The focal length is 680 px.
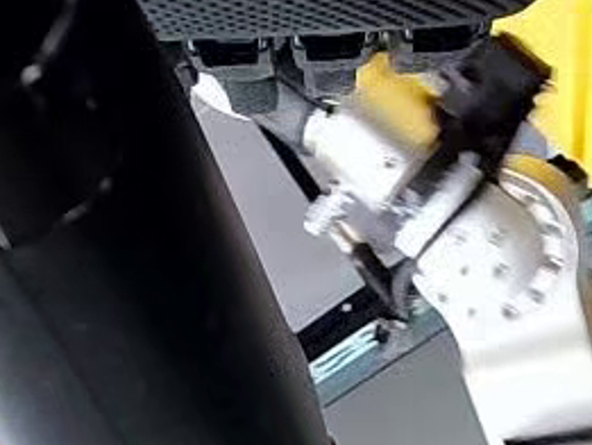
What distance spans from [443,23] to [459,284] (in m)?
0.220

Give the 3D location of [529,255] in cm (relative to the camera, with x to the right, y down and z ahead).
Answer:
(9.4, 1.4, 28.0)

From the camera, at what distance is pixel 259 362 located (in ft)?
0.220

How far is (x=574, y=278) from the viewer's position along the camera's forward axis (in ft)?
0.910

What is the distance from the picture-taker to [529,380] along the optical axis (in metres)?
0.284

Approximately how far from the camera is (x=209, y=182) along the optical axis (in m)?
0.063

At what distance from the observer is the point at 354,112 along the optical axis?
0.292 meters

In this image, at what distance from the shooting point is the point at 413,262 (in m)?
0.298

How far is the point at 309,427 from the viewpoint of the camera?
7.4 centimetres

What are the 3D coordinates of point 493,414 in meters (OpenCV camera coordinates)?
(0.085, 0.083, 0.293)

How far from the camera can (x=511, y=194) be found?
11.17 inches

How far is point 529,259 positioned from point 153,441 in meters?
0.243

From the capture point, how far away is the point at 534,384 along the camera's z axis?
28.4cm

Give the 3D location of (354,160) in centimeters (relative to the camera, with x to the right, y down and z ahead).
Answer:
(2.5, -2.6, 29.5)
